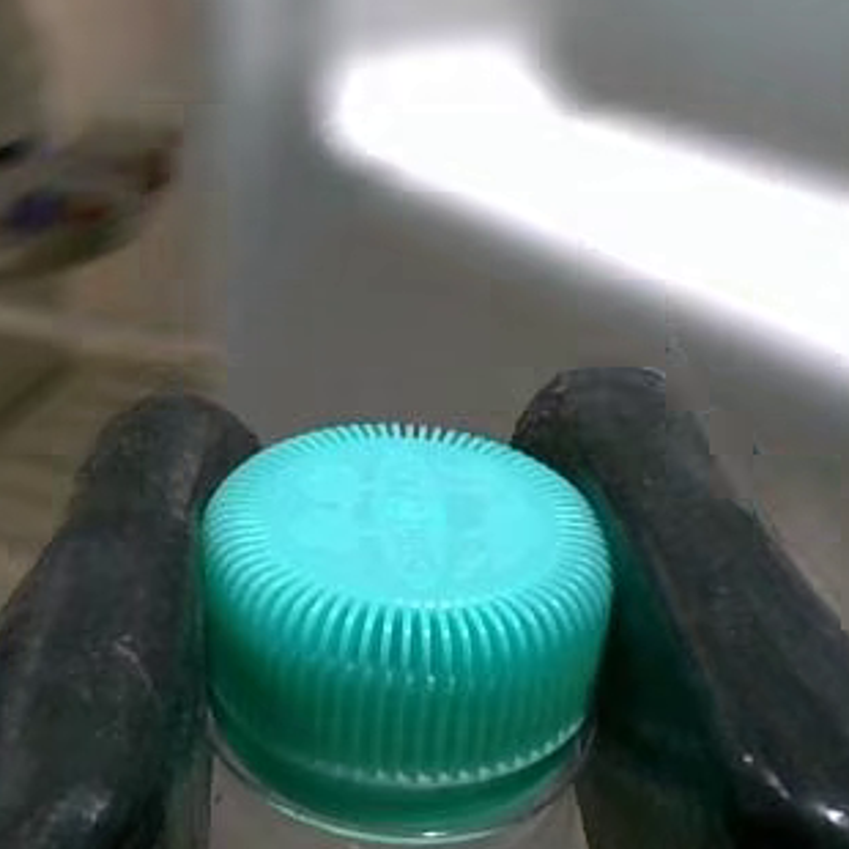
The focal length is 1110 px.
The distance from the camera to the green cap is 0.07 meters.
